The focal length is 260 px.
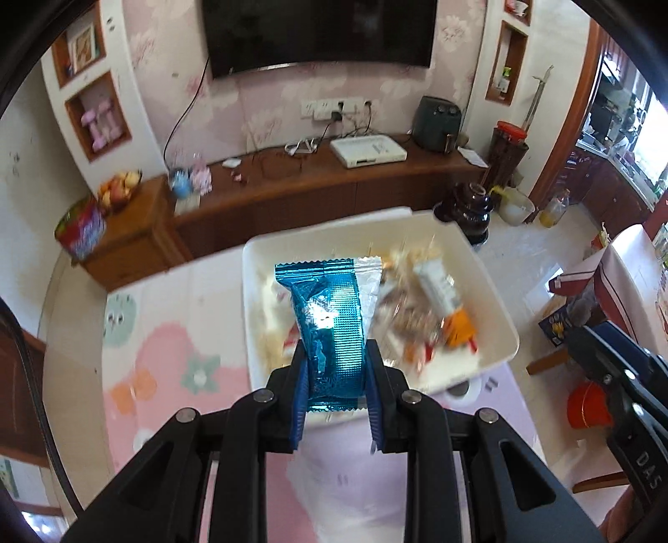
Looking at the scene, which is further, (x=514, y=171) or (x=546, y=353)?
(x=514, y=171)

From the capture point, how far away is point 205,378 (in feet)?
1.031

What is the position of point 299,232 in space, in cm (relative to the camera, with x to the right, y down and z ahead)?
(-4.4, -6.8, 34.0)

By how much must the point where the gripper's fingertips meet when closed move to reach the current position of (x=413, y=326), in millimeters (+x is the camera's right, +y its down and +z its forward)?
(106, 22, 193)

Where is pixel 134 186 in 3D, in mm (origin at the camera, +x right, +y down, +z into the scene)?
(-861, -421, 808)

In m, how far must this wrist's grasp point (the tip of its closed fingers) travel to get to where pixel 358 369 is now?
0.028

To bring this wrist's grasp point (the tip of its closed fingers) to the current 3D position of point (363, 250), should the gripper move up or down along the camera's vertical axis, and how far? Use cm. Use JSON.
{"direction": "up", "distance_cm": 8.5}

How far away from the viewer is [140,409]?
277mm

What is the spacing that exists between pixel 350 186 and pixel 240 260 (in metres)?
0.829

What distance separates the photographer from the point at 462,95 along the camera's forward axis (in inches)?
45.44

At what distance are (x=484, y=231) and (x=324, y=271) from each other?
4.561 ft

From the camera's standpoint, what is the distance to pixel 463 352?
33.1 cm

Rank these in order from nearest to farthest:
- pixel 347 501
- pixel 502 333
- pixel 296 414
pixel 296 414 → pixel 347 501 → pixel 502 333

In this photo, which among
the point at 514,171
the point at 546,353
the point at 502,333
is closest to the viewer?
the point at 502,333

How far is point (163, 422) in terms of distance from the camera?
0.893 feet

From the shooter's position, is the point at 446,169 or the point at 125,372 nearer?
the point at 125,372

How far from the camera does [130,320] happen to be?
1.170 ft

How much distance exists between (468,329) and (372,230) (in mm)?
200

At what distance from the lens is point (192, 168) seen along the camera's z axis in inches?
39.62

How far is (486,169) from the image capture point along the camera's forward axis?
1207 mm

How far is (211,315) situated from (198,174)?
0.952 meters

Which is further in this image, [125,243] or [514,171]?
[514,171]

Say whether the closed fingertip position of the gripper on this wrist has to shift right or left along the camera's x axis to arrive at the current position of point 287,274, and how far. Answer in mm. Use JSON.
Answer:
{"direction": "left", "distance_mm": 21}

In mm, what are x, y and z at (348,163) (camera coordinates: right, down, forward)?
(72, -537, 1061)

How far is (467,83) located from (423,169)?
2.637 feet

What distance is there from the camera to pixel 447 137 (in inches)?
43.02

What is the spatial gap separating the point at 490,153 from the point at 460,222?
0.631 meters
